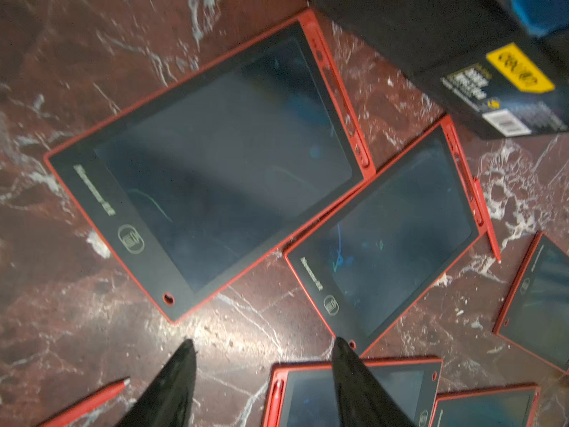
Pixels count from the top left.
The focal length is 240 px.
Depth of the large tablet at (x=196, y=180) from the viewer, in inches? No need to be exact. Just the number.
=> 7
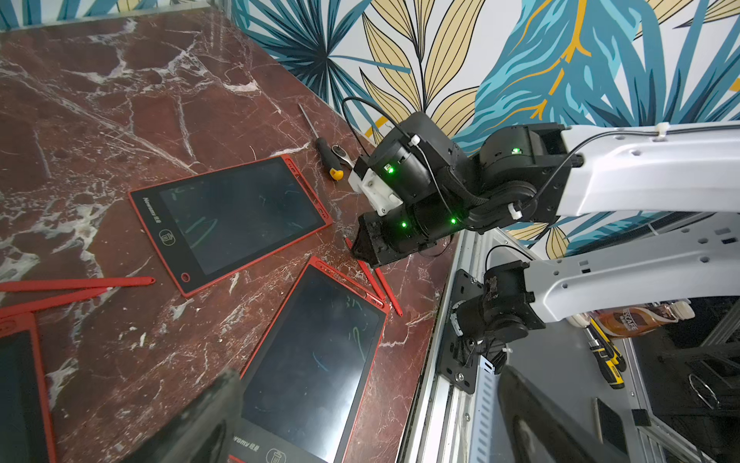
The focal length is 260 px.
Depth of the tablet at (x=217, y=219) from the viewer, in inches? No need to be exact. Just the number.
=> 14
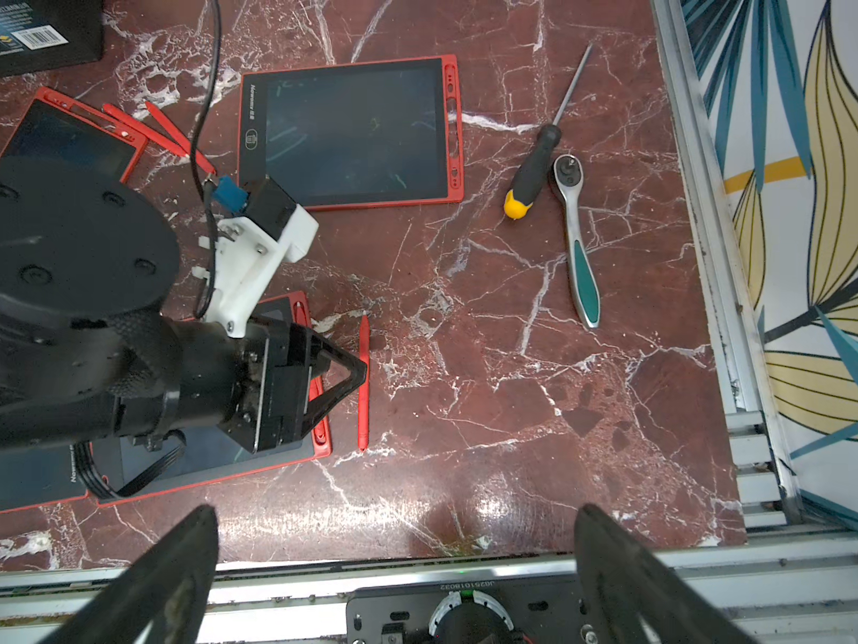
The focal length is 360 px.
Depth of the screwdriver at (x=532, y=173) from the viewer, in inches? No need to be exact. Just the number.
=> 13
